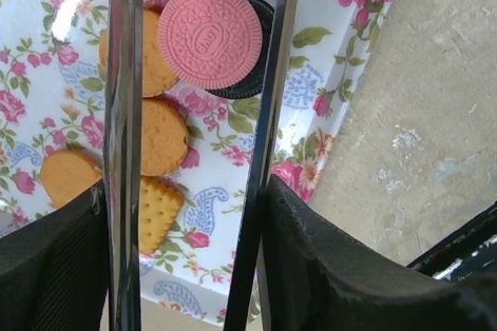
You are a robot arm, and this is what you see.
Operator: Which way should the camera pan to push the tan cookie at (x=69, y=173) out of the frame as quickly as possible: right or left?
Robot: Right.
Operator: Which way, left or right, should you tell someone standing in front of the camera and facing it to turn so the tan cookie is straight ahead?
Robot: Right.
